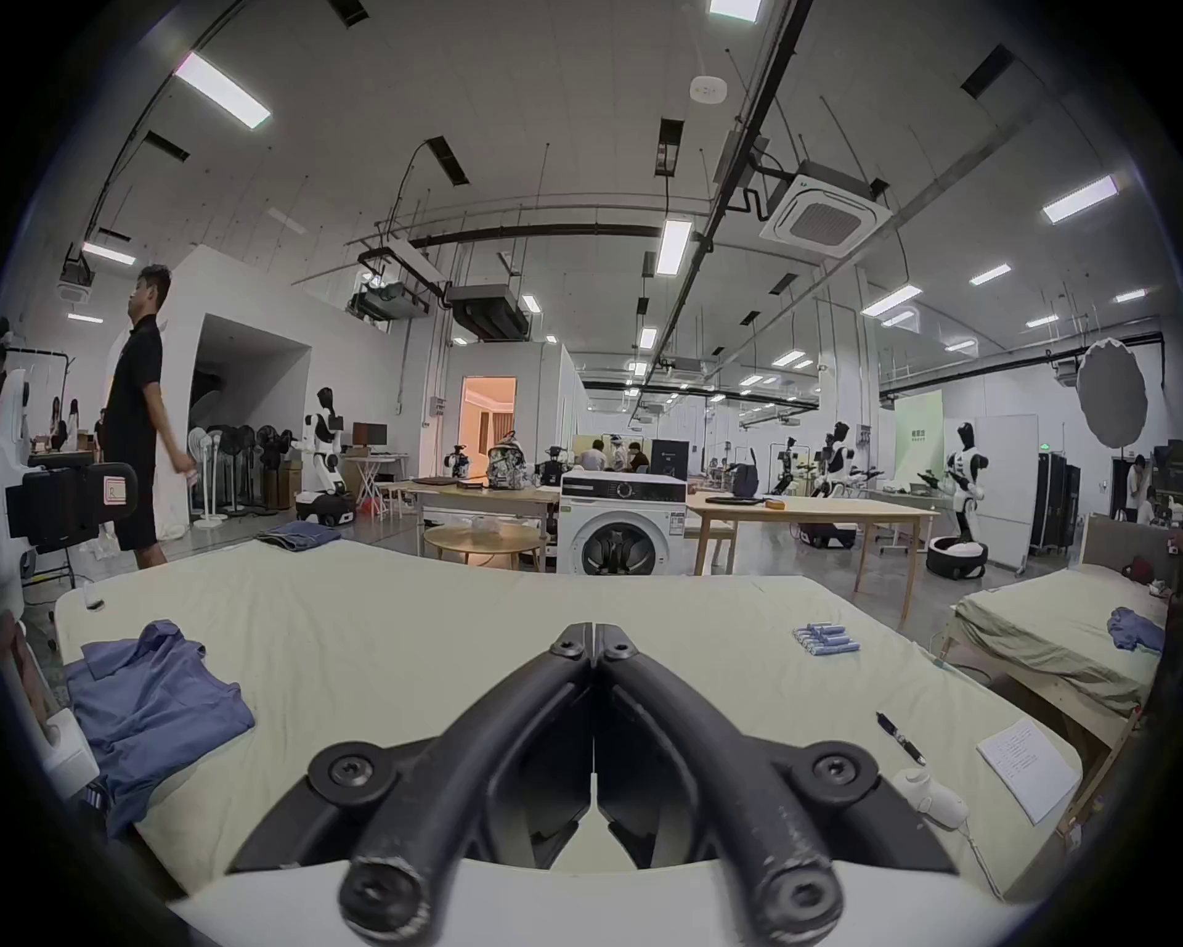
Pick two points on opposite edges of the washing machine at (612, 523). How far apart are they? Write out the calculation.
True size ≈ 58.8 cm
Endpoints: (558, 521), (684, 526)
Size in the image = √((684 - 558)² + (526 - 521)²) = 126 px
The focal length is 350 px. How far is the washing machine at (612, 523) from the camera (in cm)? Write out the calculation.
Distance from the camera = focal length × true size / size in the image = 350 × 58.8 / 126 = 163.3 cm
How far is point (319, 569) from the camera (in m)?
0.811
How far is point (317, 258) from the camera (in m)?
4.993
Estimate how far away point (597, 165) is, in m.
3.920
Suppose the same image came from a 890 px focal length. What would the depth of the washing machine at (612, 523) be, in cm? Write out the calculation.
Distance from the camera = focal length × true size / size in the image = 890 × 58.8 / 126 = 415.3 cm
